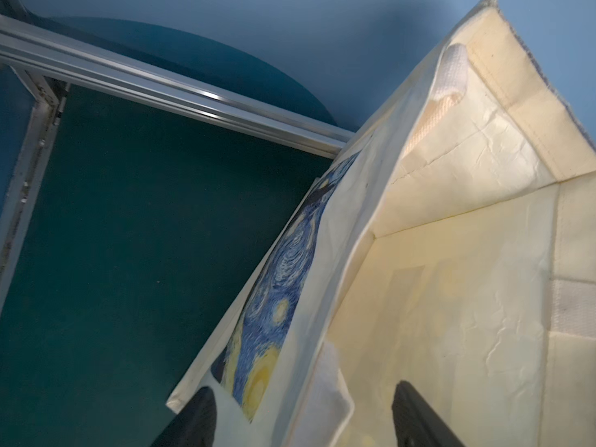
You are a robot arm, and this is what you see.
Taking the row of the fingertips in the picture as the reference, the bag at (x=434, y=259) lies above it.
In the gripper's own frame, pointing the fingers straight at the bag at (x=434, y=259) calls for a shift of 15.4 cm to the right and 9.3 cm down.
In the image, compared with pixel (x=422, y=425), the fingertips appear higher.
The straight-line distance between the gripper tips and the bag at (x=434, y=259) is 27.2 cm.
